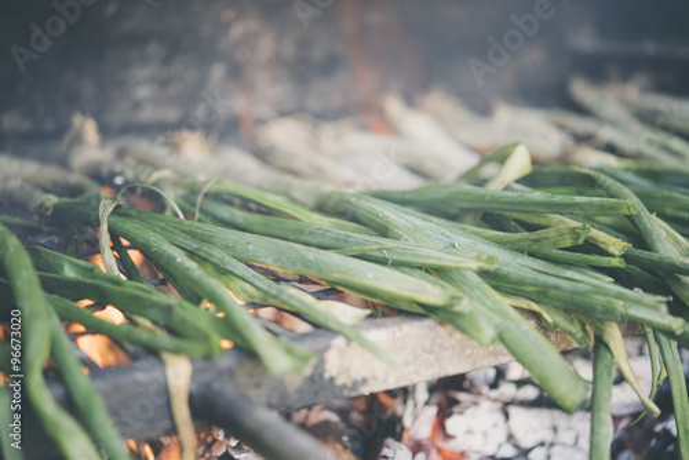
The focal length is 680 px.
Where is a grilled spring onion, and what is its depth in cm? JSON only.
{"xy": [480, 299], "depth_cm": 41.4}
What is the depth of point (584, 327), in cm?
43.3
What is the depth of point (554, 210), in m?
0.47
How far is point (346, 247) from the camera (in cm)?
45.3
